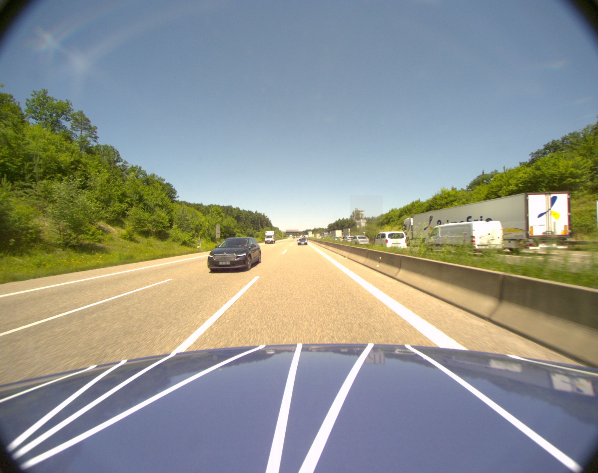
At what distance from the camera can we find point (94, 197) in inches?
857

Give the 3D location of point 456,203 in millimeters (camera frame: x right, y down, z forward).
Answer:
(34213, -7822, 45991)

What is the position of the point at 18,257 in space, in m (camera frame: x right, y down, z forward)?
(-16.65, 1.10, 12.43)

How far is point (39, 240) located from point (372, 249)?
2220cm

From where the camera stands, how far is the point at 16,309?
217 inches

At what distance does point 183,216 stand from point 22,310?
29.5 meters

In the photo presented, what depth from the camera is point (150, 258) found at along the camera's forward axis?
17.3m

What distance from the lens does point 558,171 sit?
2498 cm

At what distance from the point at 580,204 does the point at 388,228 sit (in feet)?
186

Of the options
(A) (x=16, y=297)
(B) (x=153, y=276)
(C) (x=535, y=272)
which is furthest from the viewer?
(B) (x=153, y=276)

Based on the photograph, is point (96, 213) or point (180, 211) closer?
point (96, 213)

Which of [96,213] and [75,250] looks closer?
[75,250]

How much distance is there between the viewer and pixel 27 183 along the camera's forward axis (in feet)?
58.3

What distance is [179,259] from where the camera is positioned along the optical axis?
18403 millimetres

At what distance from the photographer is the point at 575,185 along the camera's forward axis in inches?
976

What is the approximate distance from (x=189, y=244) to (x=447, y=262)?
32143mm

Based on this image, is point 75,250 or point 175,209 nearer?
point 75,250

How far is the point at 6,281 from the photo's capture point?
29.7ft

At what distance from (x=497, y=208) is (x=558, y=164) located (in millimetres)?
20972

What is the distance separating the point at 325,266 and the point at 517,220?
44.0 feet

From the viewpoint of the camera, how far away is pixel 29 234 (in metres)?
13.9

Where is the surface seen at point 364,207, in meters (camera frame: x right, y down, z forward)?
(4.32, -2.07, 14.03)

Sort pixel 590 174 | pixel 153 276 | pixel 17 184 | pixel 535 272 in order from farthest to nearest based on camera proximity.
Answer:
1. pixel 590 174
2. pixel 17 184
3. pixel 153 276
4. pixel 535 272
